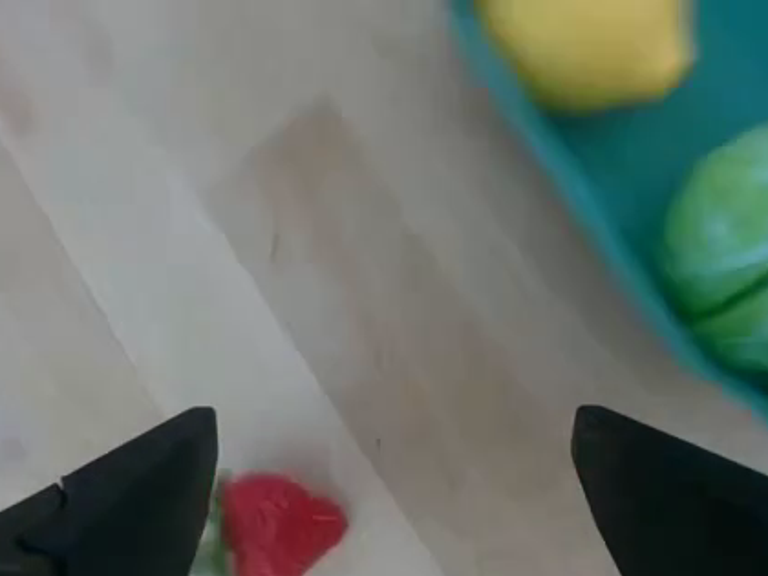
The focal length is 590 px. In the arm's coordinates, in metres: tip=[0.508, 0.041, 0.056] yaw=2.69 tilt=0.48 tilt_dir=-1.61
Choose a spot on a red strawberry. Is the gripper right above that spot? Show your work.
Red strawberry: pixel (284, 531)
Where the gripper would land: (426, 421)
Error right in the image ≈ -0.034 m
Error up in the image ≈ -0.026 m
Image right, in the arm's axes = (cos(yaw), sin(yaw)) = (cos(2.69), sin(2.69)) = (-0.900, 0.436)
Image up, in the arm's axes = (-sin(yaw), cos(yaw)) = (-0.436, -0.900)
Move = error right × image right + error up × image up = -0.034 × (-0.900, 0.436) + (-0.026) × (-0.436, -0.900) = (0.042, 0.009) m
Goal = tip + move = (0.508, 0.041) + (0.042, 0.009) = (0.550, 0.050) m
Distance to move = √(0.042² + 0.009²) = 0.043 m
Lined up (within 0.02 m)? 0.043 ≥ 0.02, so no
